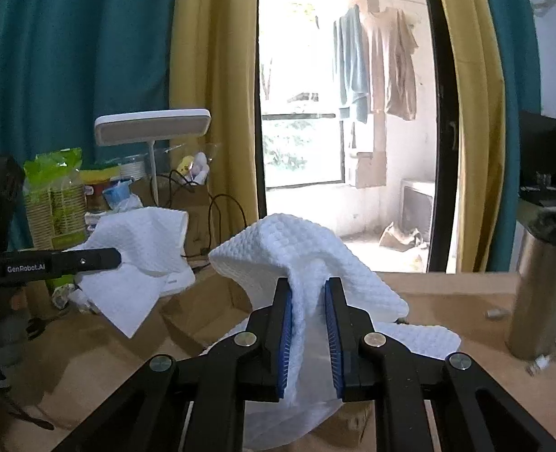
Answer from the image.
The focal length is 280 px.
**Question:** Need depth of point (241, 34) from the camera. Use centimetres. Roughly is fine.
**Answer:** 53 centimetres

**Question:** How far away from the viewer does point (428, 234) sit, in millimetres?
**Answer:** 2114 millimetres

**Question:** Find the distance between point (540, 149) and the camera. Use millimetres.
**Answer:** 933 millimetres

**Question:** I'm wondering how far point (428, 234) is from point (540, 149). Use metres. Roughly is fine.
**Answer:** 1.27 metres

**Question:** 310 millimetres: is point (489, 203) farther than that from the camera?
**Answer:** Yes

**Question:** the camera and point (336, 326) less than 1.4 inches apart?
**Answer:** No

